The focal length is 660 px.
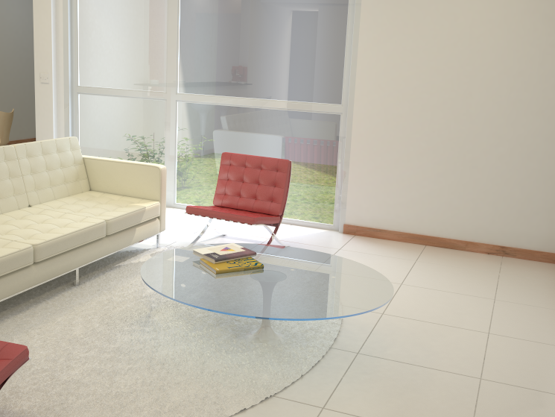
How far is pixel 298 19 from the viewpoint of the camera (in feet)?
21.3

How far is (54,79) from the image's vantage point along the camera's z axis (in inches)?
295

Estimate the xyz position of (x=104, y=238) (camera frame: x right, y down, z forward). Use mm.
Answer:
(-1306, 225, 4971)

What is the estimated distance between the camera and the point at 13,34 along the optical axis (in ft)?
36.1

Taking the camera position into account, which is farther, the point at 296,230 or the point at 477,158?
the point at 296,230

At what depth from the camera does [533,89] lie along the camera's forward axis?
5783 millimetres

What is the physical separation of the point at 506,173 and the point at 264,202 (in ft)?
7.25

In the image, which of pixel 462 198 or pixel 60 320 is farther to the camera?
pixel 462 198

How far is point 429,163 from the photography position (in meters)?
6.23

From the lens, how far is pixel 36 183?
5.29 metres

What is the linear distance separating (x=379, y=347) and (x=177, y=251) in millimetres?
1439

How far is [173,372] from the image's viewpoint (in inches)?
140

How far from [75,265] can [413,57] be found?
11.6 feet

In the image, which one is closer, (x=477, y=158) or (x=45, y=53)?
(x=477, y=158)

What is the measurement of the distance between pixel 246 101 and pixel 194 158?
35.2 inches

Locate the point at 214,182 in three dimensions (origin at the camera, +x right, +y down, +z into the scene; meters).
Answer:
(-0.69, -0.28, 7.15)

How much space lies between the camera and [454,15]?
232 inches

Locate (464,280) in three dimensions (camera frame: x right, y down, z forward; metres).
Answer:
(1.51, 0.58, 5.37)

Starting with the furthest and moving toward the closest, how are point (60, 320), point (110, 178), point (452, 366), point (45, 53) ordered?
point (45, 53), point (110, 178), point (60, 320), point (452, 366)

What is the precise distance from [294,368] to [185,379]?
0.61m

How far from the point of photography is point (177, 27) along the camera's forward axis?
6.96 meters

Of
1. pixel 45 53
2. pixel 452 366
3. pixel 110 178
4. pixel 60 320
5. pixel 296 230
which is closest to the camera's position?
pixel 452 366

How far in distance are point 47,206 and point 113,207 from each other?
0.52m
